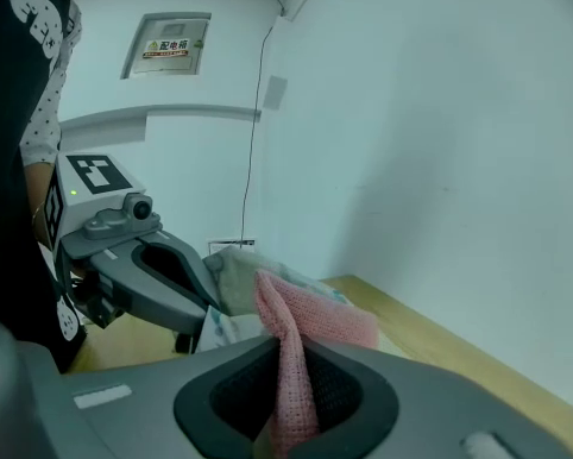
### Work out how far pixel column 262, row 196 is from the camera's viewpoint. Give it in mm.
approx. 1100 millimeters

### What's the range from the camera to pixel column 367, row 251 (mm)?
approx. 447 millimeters

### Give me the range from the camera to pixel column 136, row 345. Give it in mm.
approx. 192 millimeters

